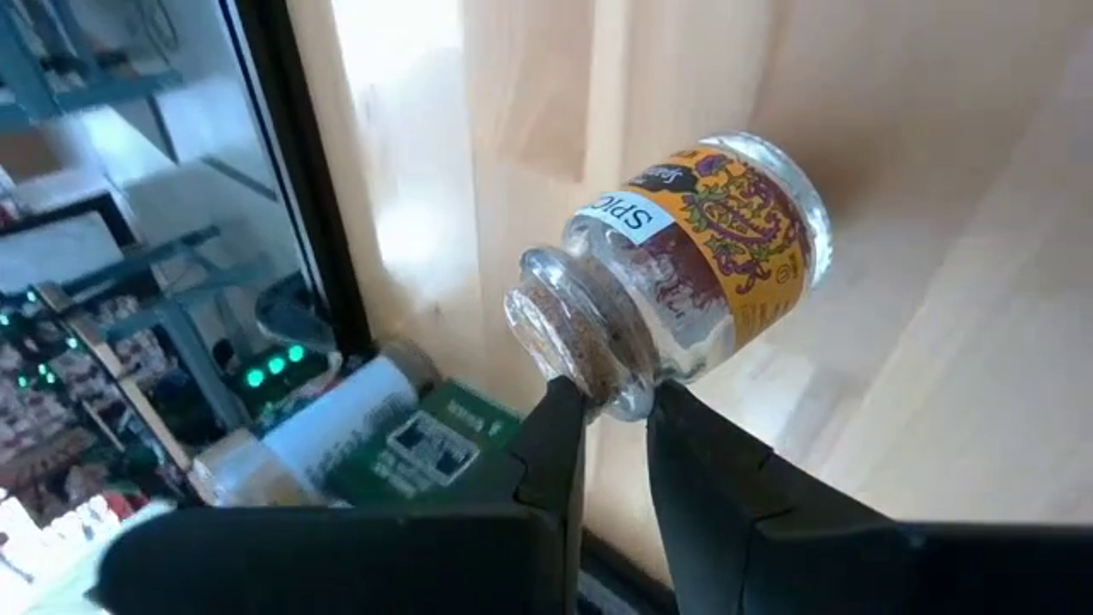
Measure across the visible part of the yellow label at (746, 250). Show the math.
Real size ≈ 4.1 cm
Endpoints: (679, 153), (788, 310)
Size in pixels = √((788 - 679)² + (310 - 153)²) = 191 px
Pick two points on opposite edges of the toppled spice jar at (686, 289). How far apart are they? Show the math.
Real size ≈ 4.1 cm
Endpoints: (612, 191), (733, 352)
Size in pixels = √((733 - 612)² + (352 - 191)²) = 201 px
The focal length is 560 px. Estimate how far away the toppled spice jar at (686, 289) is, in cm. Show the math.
Depth = focal length · real size / size in pixels = 560 · 4.1 / 201 = 11.4 cm
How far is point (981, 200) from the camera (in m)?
0.11
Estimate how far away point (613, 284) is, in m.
0.10
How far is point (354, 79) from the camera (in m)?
0.21
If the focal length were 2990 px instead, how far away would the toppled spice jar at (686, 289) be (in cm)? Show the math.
Depth = focal length · real size / size in pixels = 2990 · 4.1 / 201 = 61.0 cm
